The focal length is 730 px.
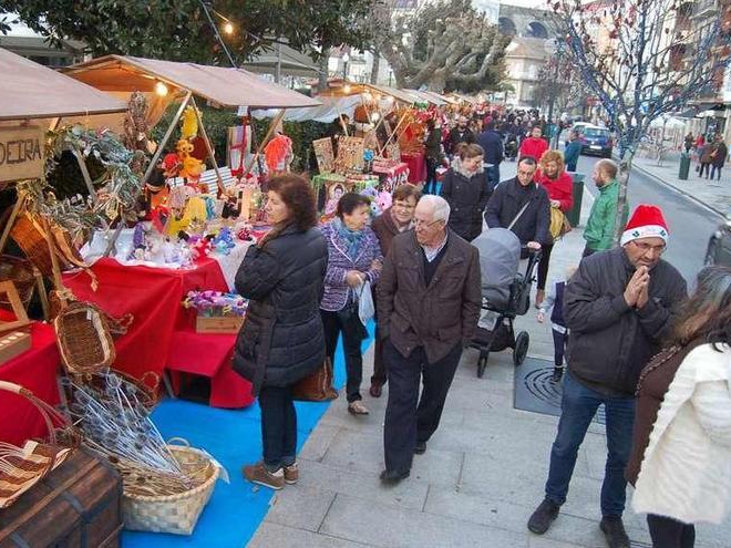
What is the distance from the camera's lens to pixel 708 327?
3009 mm

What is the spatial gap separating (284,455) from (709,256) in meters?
9.13

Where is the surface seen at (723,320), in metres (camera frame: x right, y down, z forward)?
(1.42, 0.18, 2.96)

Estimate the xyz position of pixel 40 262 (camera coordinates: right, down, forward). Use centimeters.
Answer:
(-189, -6, 415)

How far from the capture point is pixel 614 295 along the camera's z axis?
3.58 meters

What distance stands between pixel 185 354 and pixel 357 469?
1515mm

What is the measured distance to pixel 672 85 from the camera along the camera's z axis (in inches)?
359

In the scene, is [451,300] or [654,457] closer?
[654,457]

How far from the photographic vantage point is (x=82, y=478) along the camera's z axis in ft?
10.3

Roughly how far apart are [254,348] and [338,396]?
187 cm

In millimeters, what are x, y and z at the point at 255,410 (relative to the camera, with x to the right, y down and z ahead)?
(-808, 997, 5299)

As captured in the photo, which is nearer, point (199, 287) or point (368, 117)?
point (199, 287)

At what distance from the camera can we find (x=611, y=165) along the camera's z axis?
7415mm

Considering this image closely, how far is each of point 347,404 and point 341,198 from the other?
5.35 feet

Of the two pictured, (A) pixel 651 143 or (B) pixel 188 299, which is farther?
(A) pixel 651 143

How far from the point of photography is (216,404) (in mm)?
5285

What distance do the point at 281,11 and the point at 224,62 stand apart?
1232 millimetres

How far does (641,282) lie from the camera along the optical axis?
3.39 metres

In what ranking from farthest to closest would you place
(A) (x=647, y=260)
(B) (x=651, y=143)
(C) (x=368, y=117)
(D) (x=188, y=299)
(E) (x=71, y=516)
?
(B) (x=651, y=143), (C) (x=368, y=117), (D) (x=188, y=299), (A) (x=647, y=260), (E) (x=71, y=516)

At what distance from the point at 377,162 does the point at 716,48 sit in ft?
18.5

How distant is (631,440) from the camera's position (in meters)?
3.71

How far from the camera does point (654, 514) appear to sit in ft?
10.7

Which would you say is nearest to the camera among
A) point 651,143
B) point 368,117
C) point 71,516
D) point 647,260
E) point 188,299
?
point 71,516
